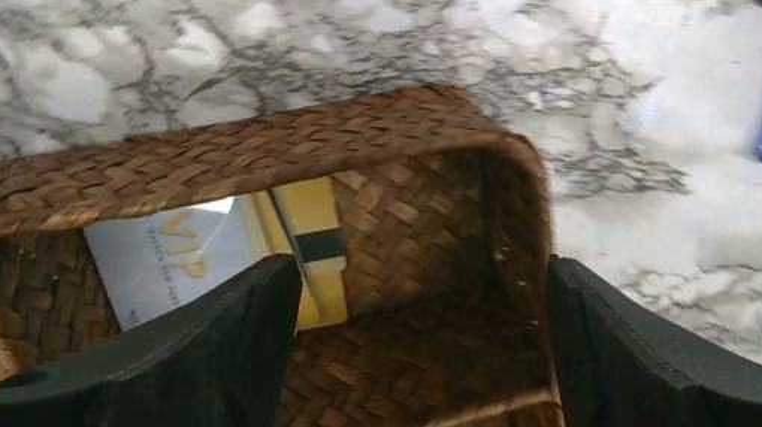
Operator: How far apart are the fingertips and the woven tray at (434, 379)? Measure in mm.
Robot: 73
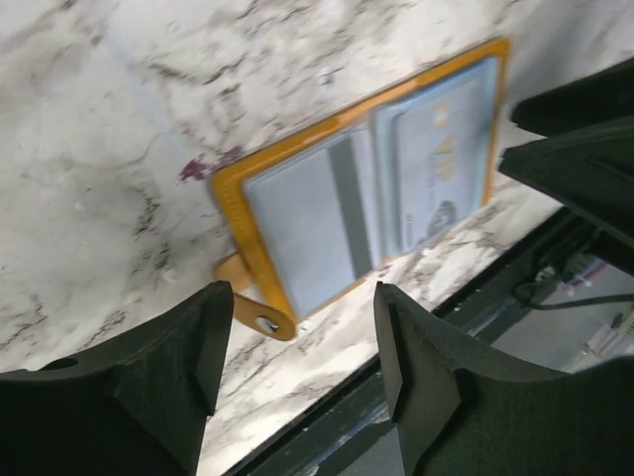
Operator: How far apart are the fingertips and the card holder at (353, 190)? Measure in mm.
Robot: 58
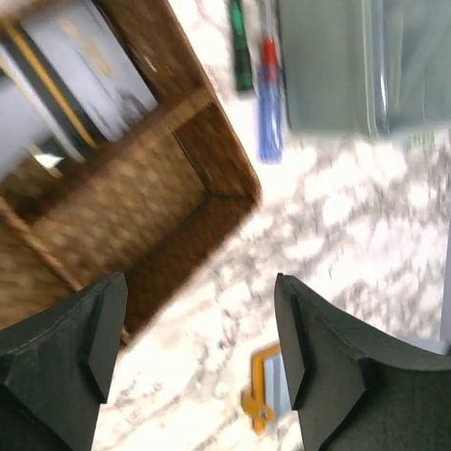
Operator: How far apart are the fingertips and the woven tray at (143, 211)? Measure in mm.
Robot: 188
